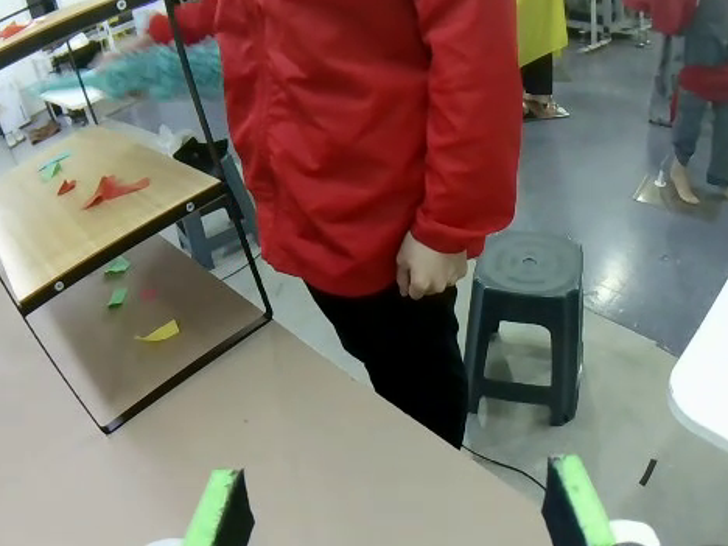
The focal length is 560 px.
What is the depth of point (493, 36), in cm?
47.8
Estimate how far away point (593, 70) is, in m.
3.579
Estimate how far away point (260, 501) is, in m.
0.411
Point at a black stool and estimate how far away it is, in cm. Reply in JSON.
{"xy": [521, 279], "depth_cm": 128.0}
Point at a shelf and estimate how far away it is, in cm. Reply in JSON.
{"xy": [64, 215], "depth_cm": 48.3}
